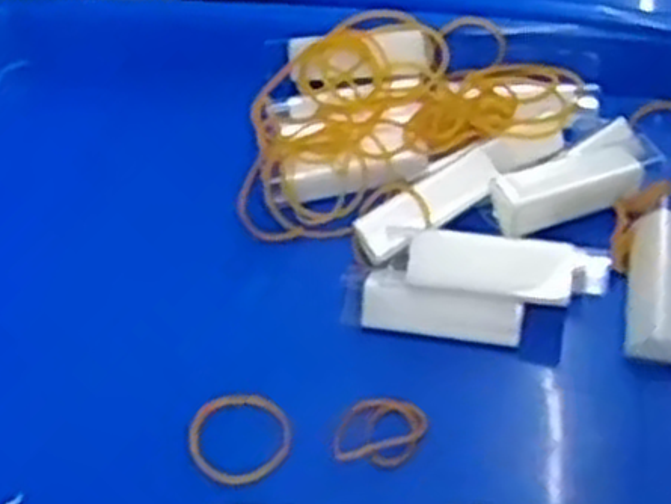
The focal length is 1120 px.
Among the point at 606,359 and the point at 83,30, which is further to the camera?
the point at 83,30

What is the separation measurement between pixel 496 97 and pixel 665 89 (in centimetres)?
6.9

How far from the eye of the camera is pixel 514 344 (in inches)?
15.05

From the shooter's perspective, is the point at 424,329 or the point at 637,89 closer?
the point at 424,329

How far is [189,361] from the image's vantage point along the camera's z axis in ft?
1.35

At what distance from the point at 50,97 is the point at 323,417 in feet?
0.62

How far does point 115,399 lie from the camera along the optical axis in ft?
1.33

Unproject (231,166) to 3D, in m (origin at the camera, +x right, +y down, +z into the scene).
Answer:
(-0.042, -0.035, 0.453)

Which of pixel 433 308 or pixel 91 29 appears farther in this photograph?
pixel 91 29

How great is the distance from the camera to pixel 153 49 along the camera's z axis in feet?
1.54

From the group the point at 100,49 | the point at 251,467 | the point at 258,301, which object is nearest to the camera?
the point at 251,467

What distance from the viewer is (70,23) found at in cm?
47.6

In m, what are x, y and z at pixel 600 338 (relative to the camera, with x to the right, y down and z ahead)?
(0.091, 0.029, 0.381)

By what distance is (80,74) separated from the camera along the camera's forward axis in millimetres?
471

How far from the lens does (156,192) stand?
1.499 ft

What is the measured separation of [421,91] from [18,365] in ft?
0.61

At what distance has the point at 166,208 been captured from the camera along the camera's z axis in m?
0.45

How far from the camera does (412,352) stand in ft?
1.27

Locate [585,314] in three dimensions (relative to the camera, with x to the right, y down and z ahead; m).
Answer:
(0.086, 0.021, 0.384)

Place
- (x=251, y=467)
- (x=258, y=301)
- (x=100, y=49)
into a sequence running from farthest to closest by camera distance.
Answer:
(x=100, y=49) > (x=258, y=301) > (x=251, y=467)

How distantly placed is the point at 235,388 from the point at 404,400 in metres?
0.06

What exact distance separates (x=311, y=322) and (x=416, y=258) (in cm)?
4.9

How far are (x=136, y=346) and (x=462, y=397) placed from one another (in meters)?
0.13
